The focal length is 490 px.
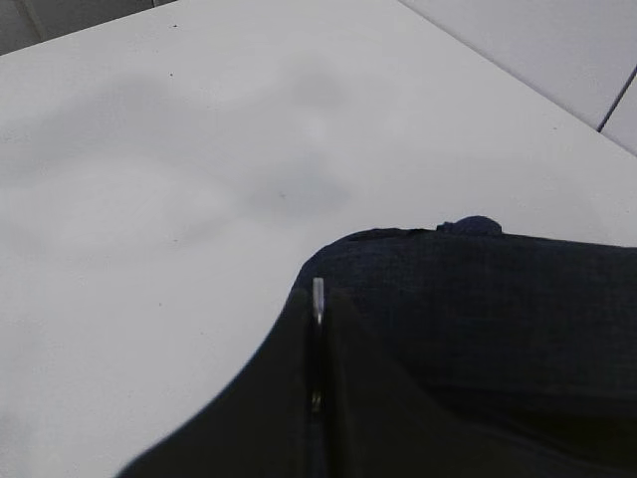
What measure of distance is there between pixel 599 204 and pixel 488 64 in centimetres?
23.3

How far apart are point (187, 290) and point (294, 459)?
1.167ft

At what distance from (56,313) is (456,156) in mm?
390

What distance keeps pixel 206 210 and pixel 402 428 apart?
407 millimetres

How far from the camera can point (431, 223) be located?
1.465 feet

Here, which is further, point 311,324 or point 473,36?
point 473,36

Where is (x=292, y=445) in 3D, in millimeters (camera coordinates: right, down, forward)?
(-4, 28, 62)

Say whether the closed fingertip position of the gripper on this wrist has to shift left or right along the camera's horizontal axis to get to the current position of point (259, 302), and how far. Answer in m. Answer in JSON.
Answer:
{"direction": "left", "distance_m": 0.048}

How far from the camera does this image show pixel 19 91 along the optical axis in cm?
56.9

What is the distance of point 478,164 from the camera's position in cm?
49.5

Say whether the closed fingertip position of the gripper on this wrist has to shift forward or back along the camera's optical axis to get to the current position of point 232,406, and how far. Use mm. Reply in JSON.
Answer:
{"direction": "back", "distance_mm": 50}

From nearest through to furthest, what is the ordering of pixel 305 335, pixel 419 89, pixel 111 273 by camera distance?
pixel 305 335
pixel 111 273
pixel 419 89

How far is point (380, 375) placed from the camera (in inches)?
3.17

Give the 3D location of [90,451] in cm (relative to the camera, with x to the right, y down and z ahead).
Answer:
(-15.0, 15.0, 32.0)

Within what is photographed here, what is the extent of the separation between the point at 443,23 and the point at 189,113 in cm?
35.0

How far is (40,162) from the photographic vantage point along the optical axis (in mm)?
493

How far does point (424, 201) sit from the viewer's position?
0.463m

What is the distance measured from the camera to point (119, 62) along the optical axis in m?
0.606

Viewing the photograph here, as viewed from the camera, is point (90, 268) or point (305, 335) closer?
point (305, 335)

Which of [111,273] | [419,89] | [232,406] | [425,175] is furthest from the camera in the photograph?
[419,89]

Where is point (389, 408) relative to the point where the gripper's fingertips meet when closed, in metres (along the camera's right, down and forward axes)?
(0.011, 0.002, -0.050)

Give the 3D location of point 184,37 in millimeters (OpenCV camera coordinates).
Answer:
(-178, -239, 641)

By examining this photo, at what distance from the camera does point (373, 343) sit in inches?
3.63

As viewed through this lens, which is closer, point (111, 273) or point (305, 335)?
point (305, 335)

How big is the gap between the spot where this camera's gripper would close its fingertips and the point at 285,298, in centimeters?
27.6

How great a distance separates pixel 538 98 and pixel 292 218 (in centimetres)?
32.9

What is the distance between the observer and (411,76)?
1.933ft
